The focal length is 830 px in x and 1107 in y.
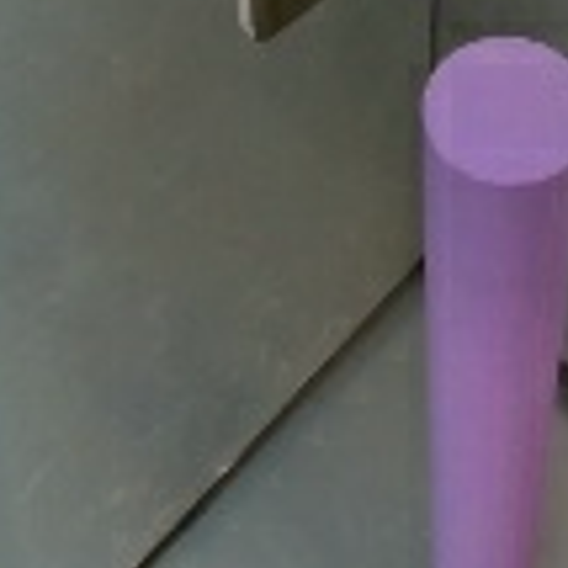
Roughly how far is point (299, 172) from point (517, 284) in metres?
0.157

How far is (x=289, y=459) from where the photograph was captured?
302 mm

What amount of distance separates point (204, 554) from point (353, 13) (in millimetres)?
158

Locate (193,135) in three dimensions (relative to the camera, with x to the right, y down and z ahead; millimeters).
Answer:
(-30, -38, 292)

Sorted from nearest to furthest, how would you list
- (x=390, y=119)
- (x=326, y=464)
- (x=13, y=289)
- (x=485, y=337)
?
(x=485, y=337), (x=13, y=289), (x=326, y=464), (x=390, y=119)

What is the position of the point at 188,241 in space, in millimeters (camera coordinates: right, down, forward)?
(-32, -11, 290)

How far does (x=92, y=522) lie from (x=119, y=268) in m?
0.062

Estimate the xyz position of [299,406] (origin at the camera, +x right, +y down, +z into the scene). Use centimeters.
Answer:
(0.7, 3.4, 31.2)

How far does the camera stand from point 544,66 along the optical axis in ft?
0.525

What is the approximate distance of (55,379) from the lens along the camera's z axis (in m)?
0.272

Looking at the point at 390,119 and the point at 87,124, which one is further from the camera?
the point at 390,119

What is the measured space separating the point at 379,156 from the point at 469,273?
0.536ft

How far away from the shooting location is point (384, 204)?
0.320 meters

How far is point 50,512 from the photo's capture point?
27.0cm

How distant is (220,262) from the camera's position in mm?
295

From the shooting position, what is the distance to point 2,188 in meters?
0.269

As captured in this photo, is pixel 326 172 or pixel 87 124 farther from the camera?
pixel 326 172

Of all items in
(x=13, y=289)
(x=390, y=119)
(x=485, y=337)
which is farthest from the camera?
(x=390, y=119)

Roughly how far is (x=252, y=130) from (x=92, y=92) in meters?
0.054

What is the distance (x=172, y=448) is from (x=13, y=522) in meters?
0.052

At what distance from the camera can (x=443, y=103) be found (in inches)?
6.24

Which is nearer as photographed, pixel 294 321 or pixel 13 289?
pixel 13 289

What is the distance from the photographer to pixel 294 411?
1.021ft
